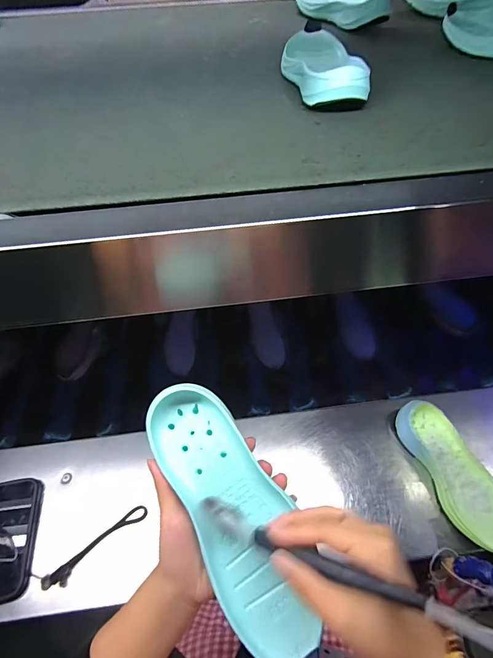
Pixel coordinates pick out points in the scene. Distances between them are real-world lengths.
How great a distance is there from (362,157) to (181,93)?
0.868 feet

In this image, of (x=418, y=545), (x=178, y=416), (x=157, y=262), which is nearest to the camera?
(x=178, y=416)

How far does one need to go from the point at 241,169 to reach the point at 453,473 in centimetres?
54.2

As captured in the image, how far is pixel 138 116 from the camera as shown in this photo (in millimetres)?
411

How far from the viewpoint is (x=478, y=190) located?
0.301 m

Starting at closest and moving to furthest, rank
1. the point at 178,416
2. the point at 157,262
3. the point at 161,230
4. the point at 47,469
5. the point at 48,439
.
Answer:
the point at 161,230
the point at 178,416
the point at 157,262
the point at 47,469
the point at 48,439

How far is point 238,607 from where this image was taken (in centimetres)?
28.4

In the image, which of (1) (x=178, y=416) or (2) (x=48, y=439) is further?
(2) (x=48, y=439)

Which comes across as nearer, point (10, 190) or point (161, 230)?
point (161, 230)

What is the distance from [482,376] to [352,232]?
0.395 m

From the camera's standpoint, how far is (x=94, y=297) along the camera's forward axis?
706 millimetres

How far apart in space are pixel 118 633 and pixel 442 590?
0.471 m

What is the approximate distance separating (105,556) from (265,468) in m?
0.393

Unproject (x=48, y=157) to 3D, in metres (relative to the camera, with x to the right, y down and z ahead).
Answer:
(-0.205, -0.177, 0.366)

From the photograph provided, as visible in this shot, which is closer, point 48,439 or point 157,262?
point 157,262

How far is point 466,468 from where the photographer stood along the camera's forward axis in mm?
554

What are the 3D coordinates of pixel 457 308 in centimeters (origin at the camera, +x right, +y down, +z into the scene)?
(44.0, -4.3, 73.6)

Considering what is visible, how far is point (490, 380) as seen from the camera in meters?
0.711

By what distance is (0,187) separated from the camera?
0.333 m

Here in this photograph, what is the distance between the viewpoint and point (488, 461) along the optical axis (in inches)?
22.87

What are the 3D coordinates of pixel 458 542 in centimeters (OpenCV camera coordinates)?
(30.4, 30.5, 50.7)

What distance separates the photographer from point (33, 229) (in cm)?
29.1

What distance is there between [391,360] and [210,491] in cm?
53.3
